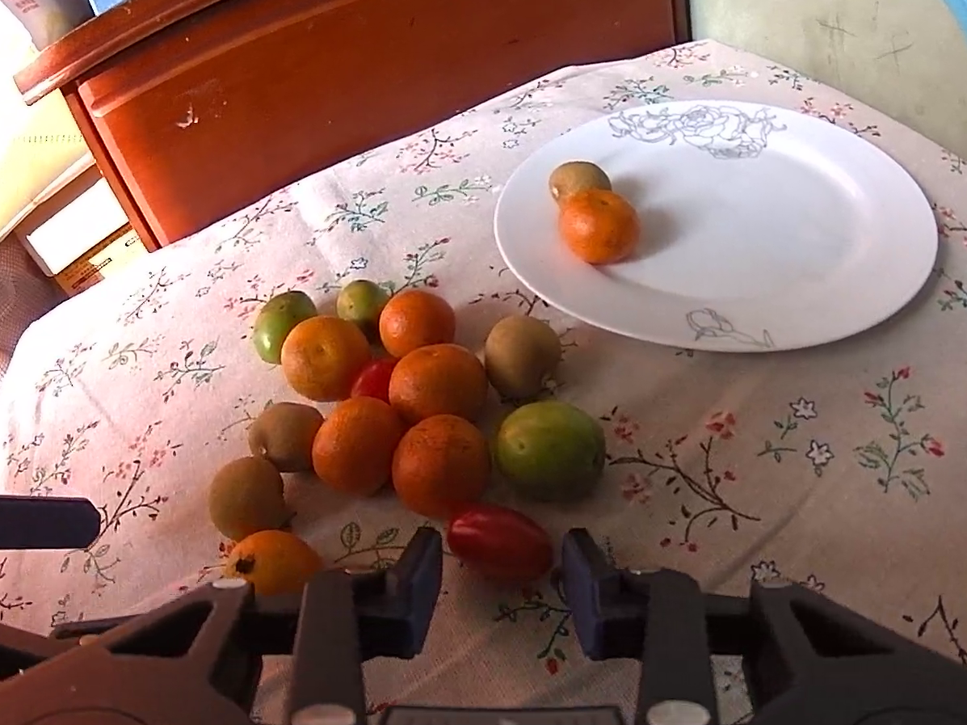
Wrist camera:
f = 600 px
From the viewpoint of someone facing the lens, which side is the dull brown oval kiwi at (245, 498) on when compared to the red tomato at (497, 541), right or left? Right
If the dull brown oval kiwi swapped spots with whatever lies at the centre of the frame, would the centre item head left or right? Left
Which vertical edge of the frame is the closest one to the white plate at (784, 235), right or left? Right
